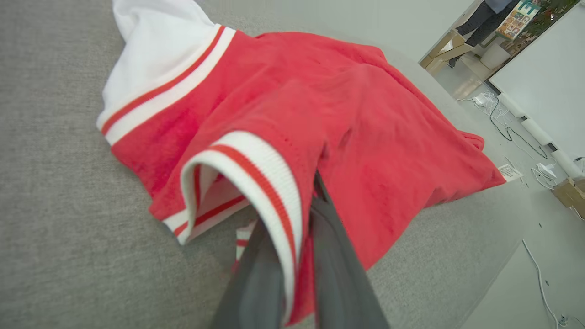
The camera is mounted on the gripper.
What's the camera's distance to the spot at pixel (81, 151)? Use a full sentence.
The spot at pixel (81, 151) has a depth from the camera of 11.0 cm.
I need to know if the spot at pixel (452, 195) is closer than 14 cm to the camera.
No
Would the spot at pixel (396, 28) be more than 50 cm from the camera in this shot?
Yes
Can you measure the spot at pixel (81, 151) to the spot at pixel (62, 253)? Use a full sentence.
distance from the spot at pixel (81, 151) to the spot at pixel (62, 253) is roughly 5.0 cm
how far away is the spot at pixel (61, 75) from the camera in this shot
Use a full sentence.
Looking through the camera, the spot at pixel (61, 75) is about 12.5 cm away.
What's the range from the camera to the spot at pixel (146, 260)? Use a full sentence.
From where the picture was taken, the spot at pixel (146, 260) is about 10.1 cm away.
